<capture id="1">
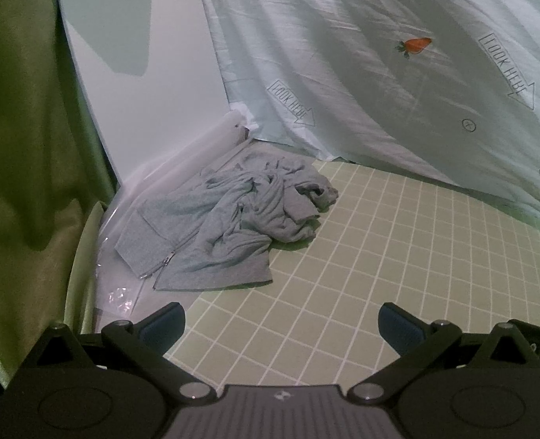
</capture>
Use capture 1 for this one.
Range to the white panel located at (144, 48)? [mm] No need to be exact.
504 mm
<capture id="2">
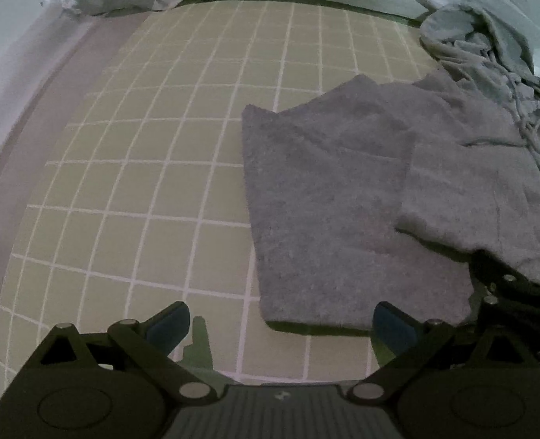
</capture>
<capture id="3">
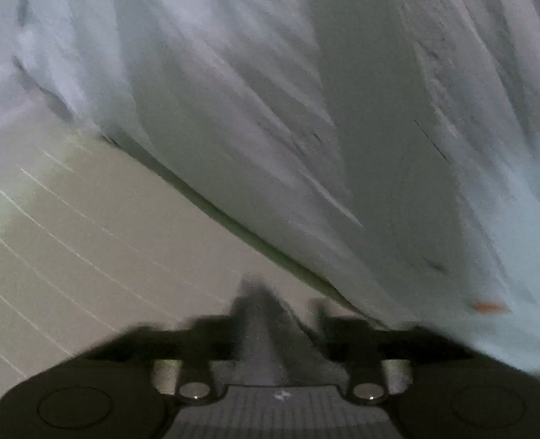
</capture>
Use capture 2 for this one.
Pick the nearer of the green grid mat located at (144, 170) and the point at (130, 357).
the point at (130, 357)
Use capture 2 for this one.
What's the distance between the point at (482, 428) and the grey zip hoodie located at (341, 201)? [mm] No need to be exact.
170 mm
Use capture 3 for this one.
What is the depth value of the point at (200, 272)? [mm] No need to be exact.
336 mm
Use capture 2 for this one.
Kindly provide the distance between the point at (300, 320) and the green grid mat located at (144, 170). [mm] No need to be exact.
156 mm
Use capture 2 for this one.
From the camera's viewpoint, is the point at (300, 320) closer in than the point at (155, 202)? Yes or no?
yes
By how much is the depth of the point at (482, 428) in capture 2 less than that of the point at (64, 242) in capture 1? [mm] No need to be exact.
421 mm
